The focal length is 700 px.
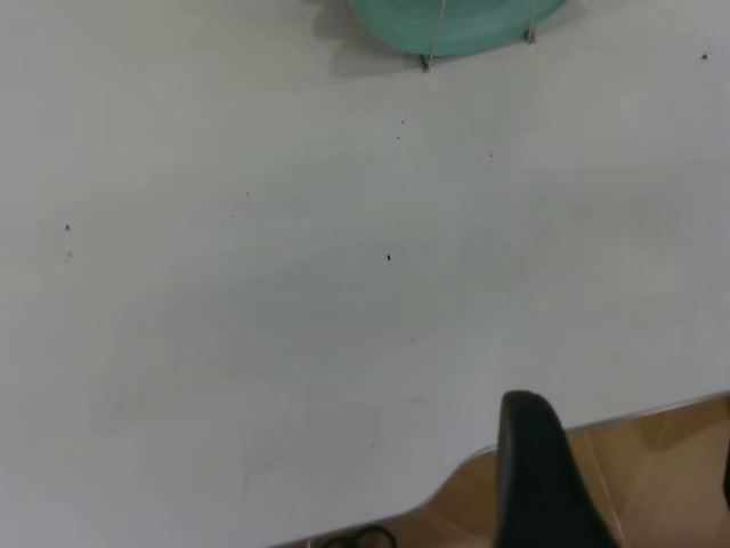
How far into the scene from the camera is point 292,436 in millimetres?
407

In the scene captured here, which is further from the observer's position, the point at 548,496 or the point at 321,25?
the point at 321,25

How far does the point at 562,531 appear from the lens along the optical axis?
0.085 m

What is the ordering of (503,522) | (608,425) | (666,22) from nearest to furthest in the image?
1. (503,522)
2. (608,425)
3. (666,22)

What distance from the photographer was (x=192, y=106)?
50.2 centimetres

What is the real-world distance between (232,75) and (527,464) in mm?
466

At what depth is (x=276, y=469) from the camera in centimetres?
40.0

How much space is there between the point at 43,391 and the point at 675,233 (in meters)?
0.405

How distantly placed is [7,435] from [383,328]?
0.748 ft

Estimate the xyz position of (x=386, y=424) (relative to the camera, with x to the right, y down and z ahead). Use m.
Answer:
(0.008, 0.083, 0.409)

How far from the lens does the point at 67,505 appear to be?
393 millimetres

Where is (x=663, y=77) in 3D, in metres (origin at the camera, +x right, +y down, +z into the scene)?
(0.208, -0.148, 0.507)

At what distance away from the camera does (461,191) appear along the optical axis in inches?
18.60

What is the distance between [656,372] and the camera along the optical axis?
42.0 centimetres

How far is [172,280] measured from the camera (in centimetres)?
44.8

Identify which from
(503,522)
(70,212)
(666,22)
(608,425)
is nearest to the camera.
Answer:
(503,522)

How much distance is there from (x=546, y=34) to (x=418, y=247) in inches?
7.95

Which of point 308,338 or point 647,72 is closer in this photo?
point 308,338

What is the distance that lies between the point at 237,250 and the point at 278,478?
14.9 cm

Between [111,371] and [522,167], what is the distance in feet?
0.975

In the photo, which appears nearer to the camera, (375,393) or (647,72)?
(375,393)

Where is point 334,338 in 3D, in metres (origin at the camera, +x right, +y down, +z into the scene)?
(-0.024, 0.035, 0.431)

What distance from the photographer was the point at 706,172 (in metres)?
0.475
